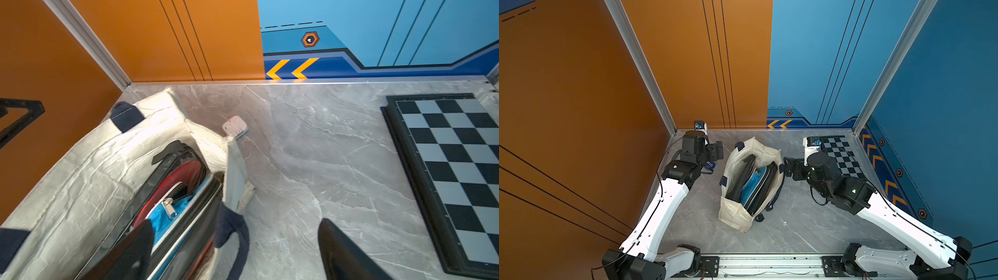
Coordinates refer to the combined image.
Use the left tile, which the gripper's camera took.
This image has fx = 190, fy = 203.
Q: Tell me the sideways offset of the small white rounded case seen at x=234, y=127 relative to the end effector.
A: 0.7 centimetres to the left
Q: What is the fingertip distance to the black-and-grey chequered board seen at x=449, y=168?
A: 44.7 centimetres
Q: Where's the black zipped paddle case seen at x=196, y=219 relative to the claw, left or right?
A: left
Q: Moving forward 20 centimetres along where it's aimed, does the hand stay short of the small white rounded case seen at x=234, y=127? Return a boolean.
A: true
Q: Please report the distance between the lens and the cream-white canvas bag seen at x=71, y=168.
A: 25.1 centimetres
